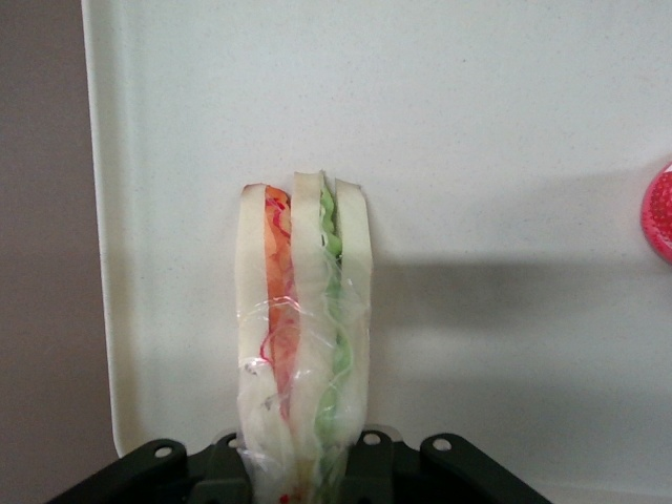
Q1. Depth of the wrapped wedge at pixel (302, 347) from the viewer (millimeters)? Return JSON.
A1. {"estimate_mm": 118}

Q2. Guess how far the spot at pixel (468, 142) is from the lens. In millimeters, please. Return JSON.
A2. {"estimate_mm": 166}

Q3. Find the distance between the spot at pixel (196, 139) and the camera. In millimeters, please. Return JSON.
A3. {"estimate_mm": 179}

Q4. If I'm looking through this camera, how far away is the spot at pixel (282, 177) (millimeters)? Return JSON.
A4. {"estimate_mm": 177}

